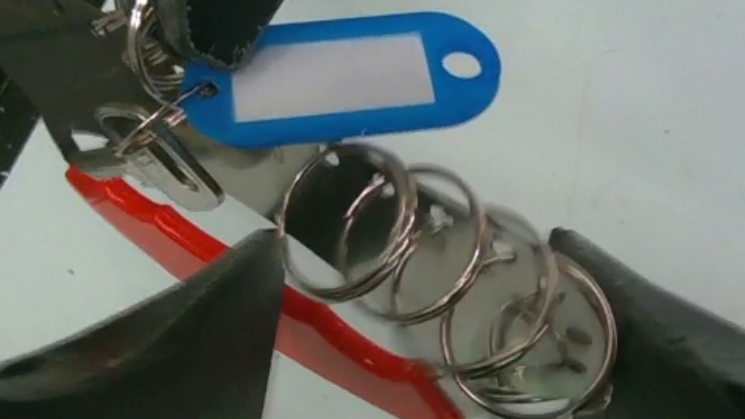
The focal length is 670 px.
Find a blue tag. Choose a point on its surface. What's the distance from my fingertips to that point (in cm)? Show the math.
Where the fingertips would meet: at (414, 243), depth ~ 14.9 cm
Blue tag: at (345, 78), depth ~ 9.9 cm
Ahead = object depth - fingertip depth = 9.9 - 14.9 = -5.0 cm
Right of the fingertips ~ -1.0 cm
Down from the fingertips ~ -3.0 cm
Distance = sqrt(ahead**2 + right**2 + down**2) = sqrt((-5.0)**2 + (-1.0)**2 + (-3.0)**2) = 5.9 cm
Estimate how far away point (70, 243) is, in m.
0.306
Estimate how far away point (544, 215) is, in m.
0.443
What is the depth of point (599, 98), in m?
0.492
